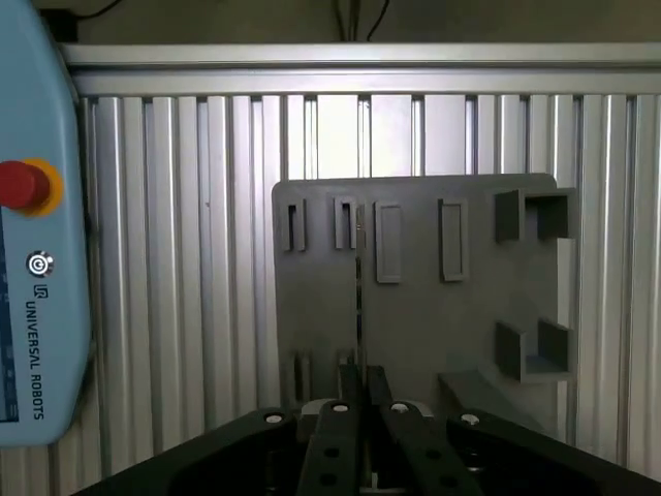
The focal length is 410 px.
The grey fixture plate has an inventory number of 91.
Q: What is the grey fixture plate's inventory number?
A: The grey fixture plate's inventory number is 91.
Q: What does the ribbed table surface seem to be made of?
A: Metal, probably aluminium
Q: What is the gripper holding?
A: It may have a thin strip seen edge-on between its fingers, but it's hard to tell.
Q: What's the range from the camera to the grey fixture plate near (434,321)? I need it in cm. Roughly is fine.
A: 30
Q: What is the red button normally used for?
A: Stopping the robot in an emergency
